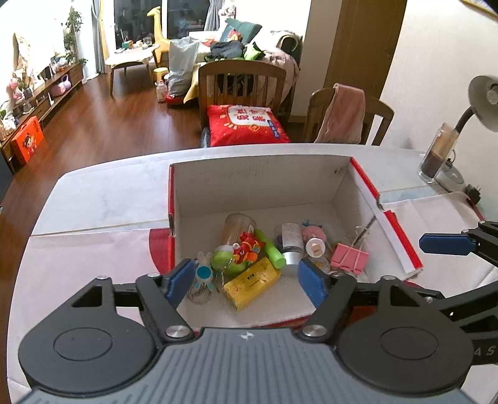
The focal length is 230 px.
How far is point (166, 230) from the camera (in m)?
0.36
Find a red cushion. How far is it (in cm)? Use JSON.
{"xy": [232, 124], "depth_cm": 97.5}
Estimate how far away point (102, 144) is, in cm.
177.9
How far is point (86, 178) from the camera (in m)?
0.42
